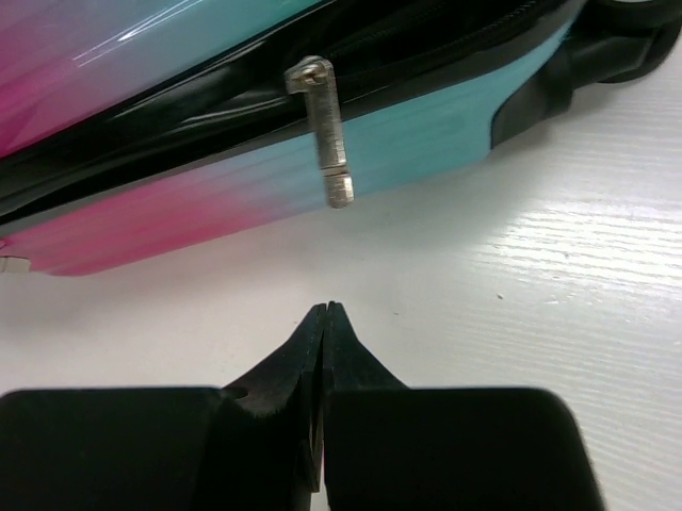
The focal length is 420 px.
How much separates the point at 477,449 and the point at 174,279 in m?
0.285

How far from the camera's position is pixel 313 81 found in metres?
0.128

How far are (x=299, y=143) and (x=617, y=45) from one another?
0.148 m

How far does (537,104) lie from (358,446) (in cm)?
19.6

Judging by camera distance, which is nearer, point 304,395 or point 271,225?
point 304,395

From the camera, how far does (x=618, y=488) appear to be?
0.600 ft

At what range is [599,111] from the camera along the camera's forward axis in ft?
0.717

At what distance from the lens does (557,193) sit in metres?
0.218

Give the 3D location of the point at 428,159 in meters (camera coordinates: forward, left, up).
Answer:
(0.208, -0.042, 0.049)

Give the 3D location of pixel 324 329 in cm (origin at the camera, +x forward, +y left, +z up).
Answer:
(11.6, 0.5, -2.0)

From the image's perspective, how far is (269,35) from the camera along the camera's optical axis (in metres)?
0.126

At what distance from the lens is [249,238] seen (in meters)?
0.274

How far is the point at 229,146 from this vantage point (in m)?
0.149

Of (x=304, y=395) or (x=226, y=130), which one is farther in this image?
(x=226, y=130)

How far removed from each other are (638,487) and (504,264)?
0.369 feet

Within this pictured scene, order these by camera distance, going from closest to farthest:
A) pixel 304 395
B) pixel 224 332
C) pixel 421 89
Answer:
1. pixel 304 395
2. pixel 421 89
3. pixel 224 332

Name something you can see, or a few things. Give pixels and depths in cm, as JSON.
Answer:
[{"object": "wheel housing", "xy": [596, 53], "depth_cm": 18.4}]

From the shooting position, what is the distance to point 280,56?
5.11 inches
